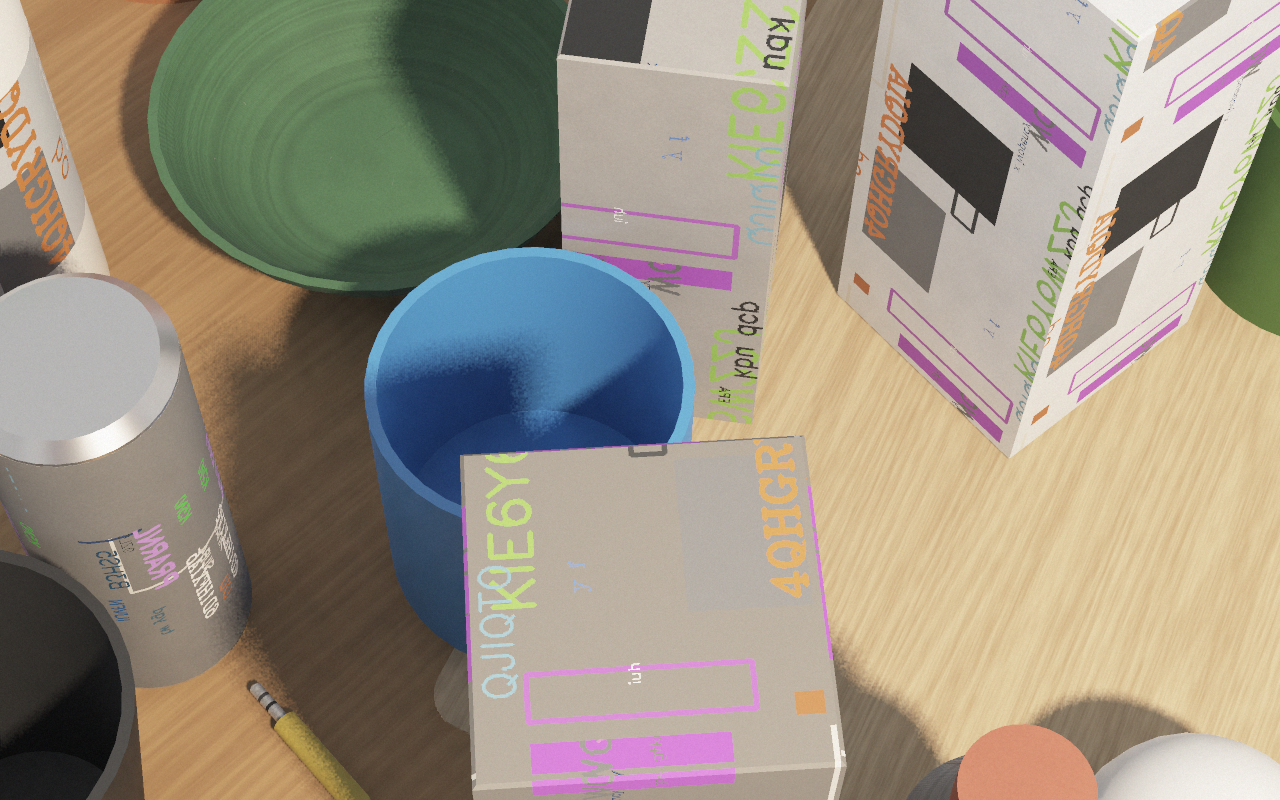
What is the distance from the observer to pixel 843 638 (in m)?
0.637

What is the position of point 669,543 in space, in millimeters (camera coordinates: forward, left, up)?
(431, -6, -27)

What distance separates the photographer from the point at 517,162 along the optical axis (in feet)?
2.341

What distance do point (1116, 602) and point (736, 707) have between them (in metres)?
0.258

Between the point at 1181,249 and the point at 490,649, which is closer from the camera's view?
the point at 490,649

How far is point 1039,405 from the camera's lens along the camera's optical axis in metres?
0.649

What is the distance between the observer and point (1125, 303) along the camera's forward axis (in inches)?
25.04

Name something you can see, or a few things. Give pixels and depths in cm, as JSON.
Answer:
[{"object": "plug", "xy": [310, 749], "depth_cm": 61.1}, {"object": "box", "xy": [684, 165], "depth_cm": 56.8}]

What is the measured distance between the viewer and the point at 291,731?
614 mm

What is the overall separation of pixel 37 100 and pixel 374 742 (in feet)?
0.644

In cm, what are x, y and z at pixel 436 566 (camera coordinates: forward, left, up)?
(59.4, 5.3, -4.4)

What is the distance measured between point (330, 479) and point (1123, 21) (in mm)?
275

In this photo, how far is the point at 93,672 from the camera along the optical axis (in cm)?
56.5

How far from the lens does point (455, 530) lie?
568 mm

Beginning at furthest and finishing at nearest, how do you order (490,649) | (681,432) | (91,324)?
(681,432) → (91,324) → (490,649)

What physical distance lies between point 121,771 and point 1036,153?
0.267 metres

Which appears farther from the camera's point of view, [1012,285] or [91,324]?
[1012,285]

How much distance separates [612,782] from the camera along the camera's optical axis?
16.03 inches
